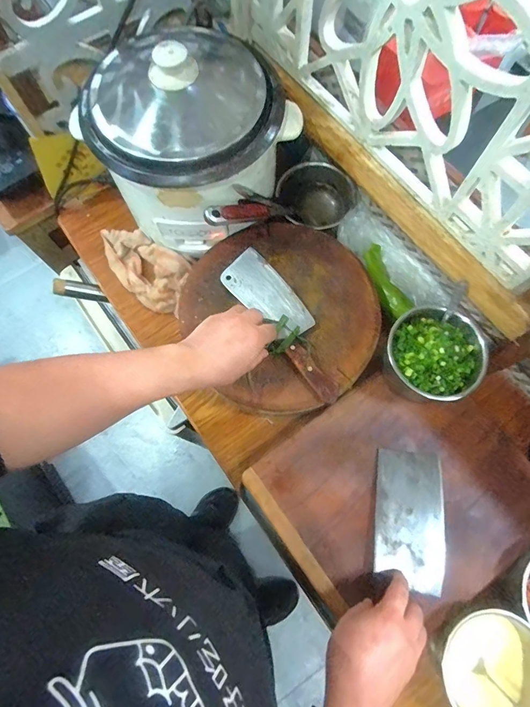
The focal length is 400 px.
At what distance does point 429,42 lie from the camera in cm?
41.0

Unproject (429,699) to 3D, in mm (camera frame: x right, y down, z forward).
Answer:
(216, 454, 518)

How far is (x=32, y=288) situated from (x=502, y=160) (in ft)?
5.318

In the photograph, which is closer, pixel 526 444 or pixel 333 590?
pixel 333 590

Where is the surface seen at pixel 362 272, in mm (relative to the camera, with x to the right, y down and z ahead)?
(149, -124, 601)

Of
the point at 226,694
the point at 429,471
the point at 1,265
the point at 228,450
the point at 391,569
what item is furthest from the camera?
the point at 1,265

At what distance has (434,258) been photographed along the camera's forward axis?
1.828 feet

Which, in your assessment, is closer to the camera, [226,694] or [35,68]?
[226,694]

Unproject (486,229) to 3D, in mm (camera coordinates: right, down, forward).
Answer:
(268, -150, 478)

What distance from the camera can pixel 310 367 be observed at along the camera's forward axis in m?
0.550

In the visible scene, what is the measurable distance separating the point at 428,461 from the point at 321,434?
0.513ft

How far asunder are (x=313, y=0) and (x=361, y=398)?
539 mm

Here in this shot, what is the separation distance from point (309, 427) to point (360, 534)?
0.159m

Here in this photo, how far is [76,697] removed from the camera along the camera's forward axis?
0.589ft

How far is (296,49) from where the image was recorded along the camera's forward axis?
1.864ft

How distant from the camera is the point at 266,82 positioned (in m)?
0.538

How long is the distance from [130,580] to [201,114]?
566 mm

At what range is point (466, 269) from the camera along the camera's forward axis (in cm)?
53.2

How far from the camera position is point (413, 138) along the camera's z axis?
1.639ft

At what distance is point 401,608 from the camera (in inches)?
17.63

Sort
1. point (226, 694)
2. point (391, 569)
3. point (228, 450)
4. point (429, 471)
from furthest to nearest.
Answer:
point (228, 450)
point (429, 471)
point (391, 569)
point (226, 694)

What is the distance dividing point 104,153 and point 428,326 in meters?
0.496

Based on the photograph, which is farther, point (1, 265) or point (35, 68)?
point (1, 265)
